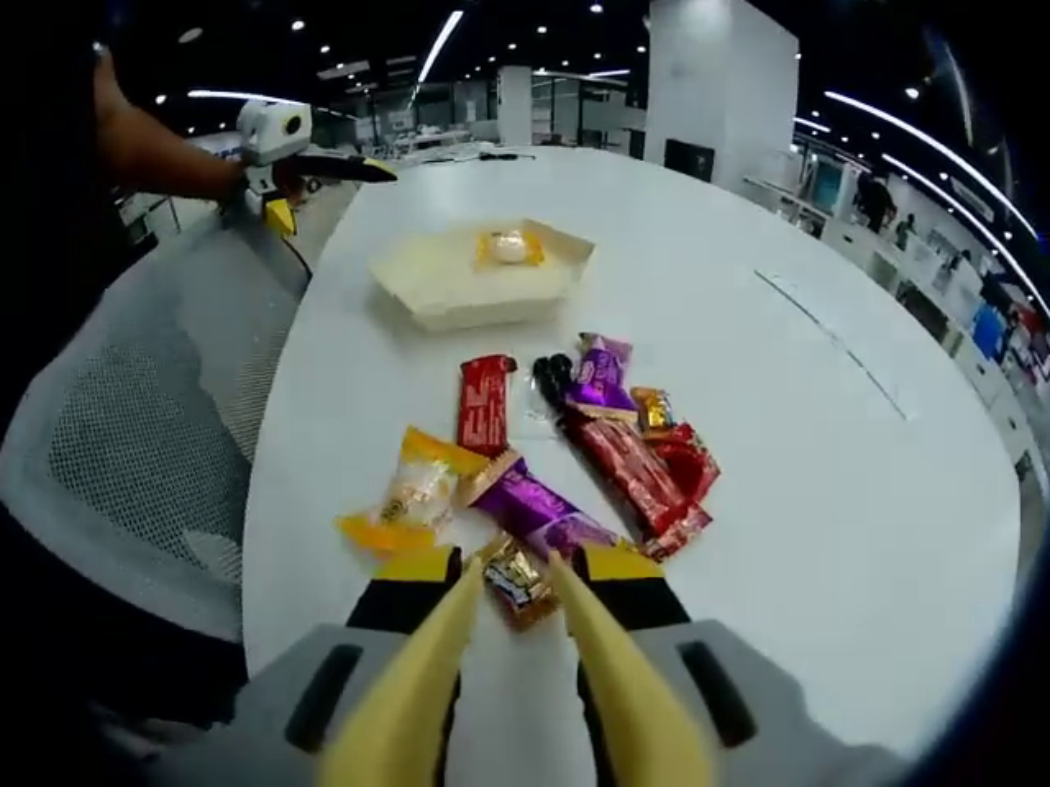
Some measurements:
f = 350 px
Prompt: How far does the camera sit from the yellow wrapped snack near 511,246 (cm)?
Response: Approx. 33.3 cm

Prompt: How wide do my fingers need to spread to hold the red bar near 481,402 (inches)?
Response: Approx. 1.2 in

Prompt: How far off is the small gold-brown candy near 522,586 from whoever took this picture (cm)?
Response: Approx. 13.3 cm

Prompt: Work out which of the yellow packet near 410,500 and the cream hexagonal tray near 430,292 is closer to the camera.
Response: The yellow packet

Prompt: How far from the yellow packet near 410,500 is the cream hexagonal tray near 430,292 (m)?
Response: Approx. 0.221 m

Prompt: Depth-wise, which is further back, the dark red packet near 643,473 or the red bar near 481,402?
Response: The red bar

